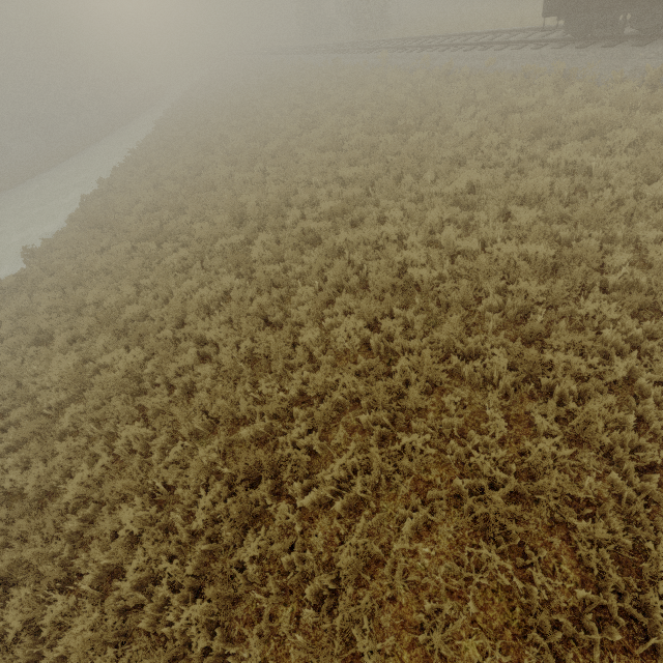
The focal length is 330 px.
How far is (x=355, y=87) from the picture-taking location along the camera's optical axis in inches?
771

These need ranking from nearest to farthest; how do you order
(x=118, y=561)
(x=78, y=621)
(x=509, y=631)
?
(x=509, y=631) < (x=78, y=621) < (x=118, y=561)

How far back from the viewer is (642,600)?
10.8ft

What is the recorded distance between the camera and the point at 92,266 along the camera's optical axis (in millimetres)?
12086

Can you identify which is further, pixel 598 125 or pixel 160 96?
pixel 160 96

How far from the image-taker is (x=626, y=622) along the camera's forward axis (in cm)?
327

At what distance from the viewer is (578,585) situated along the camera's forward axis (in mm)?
3572

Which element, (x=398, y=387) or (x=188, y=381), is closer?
(x=398, y=387)

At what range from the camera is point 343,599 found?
12.3 ft

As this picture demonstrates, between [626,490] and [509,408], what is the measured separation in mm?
1537

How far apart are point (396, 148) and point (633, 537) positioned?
1184cm

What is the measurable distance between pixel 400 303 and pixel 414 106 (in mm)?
11195

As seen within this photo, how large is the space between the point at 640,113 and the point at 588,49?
559 centimetres

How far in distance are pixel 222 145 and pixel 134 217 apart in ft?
25.2

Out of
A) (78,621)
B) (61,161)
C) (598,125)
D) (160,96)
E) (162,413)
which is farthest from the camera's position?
(160,96)

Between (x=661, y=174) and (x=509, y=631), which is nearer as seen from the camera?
(x=509, y=631)

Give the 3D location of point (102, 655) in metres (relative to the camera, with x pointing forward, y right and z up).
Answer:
(4.07, -2.82, -3.97)

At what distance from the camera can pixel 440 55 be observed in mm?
17562

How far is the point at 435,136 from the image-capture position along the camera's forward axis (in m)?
11.4

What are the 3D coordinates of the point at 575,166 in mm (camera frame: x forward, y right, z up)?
(8656, 6370, 4315)

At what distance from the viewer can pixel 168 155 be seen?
21391 mm
